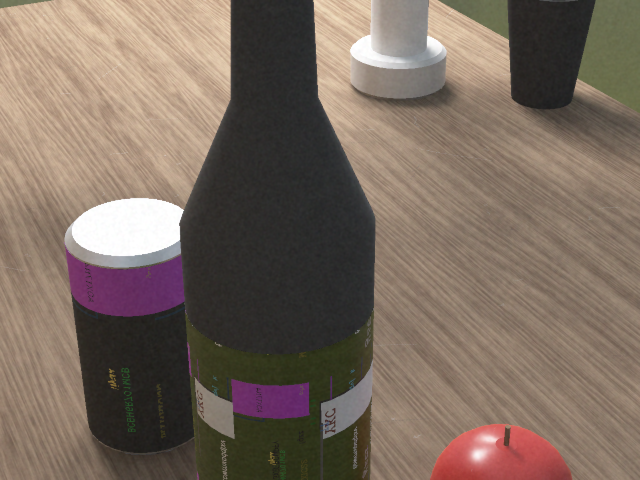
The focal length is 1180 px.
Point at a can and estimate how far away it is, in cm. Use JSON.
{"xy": [132, 324], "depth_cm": 57.4}
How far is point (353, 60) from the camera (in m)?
1.03
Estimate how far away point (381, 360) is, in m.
0.69
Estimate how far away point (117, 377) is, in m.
0.59
